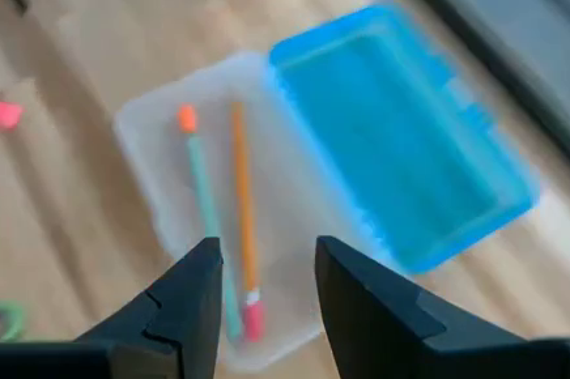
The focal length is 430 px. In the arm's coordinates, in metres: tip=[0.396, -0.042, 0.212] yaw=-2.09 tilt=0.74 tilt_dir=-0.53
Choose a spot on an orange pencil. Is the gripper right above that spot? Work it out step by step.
Orange pencil: at (254, 311)
Where the gripper would land: (246, 319)
Offset right in the picture ≈ 0.005 m
Offset up in the picture ≈ 0.006 m
Picture right, in the arm's axes = (cos(yaw), sin(yaw)) = (cos(-2.09), sin(-2.09)) = (-0.496, -0.868)
Picture up, in the arm's axes = (-sin(yaw), cos(yaw)) = (0.868, -0.496)
Move = offset right · picture right + offset up · picture up = 0.005 · (-0.496, -0.868) + 0.006 · (0.868, -0.496) = (0.003, -0.007) m
Goal = tip + move = (0.396, -0.042) + (0.003, -0.007) = (0.399, -0.049) m
Distance to move = √(0.003² + (-0.007)²) = 0.008 m
Lined up (within 0.02 m)? 0.008 < 0.02, so yes
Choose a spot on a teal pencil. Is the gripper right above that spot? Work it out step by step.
Teal pencil: at (187, 115)
Where the gripper would land: (246, 319)
Offset right in the picture ≈ -0.049 m
Offset up in the picture ≈ 0.164 m
Picture right, in the arm's axes = (cos(yaw), sin(yaw)) = (cos(-2.09), sin(-2.09)) = (-0.496, -0.868)
Picture up, in the arm's axes = (-sin(yaw), cos(yaw)) = (0.868, -0.496)
Move = offset right · picture right + offset up · picture up = -0.049 · (-0.496, -0.868) + 0.164 · (0.868, -0.496) = (0.167, -0.039) m
Goal = tip + move = (0.396, -0.042) + (0.167, -0.039) = (0.563, -0.081) m
Distance to move = √(0.167² + (-0.039)²) = 0.171 m
Lined up (within 0.02 m)? 0.171 ≥ 0.02, so no
